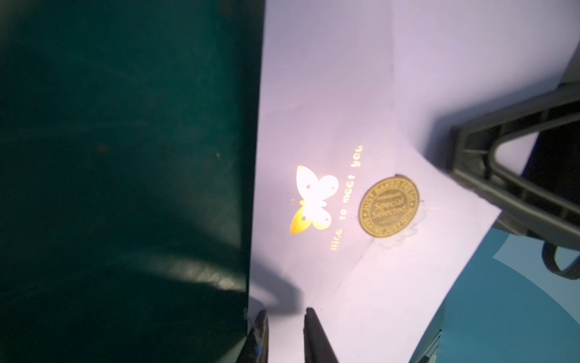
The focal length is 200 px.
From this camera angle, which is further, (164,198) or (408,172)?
(408,172)

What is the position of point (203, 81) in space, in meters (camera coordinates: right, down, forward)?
(-0.025, -0.033, 0.062)

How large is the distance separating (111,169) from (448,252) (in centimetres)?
15.9

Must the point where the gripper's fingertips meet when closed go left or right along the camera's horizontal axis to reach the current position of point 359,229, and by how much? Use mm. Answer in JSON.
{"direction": "right", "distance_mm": 33}

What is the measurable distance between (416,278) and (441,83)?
97 millimetres

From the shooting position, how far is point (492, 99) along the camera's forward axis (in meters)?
0.075

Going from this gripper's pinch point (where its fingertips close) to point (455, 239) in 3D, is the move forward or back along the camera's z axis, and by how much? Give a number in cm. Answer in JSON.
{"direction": "forward", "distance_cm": 2.0}

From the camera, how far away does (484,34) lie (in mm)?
66

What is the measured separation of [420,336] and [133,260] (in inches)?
7.24

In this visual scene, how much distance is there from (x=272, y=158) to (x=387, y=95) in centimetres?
4.4

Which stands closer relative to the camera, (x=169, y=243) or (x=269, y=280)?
(x=169, y=243)

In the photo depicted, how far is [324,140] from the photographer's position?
0.072 metres

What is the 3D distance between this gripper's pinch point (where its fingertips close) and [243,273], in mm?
29

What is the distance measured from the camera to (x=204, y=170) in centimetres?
6.7

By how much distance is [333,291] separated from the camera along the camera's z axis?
103 millimetres

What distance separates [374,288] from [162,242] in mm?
104

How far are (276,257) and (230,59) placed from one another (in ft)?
0.233

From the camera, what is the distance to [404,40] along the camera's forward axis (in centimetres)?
6.3

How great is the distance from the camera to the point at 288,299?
0.319 feet

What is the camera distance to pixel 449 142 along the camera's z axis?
0.257ft

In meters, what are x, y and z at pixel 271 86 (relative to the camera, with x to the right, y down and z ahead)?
(-0.005, -0.033, 0.064)

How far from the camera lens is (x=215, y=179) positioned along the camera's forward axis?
0.070m

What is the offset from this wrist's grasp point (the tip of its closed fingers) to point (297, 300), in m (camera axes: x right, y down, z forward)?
(0.005, -0.004, 0.003)

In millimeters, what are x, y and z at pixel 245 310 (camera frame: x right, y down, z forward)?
(-18, 47, 91)
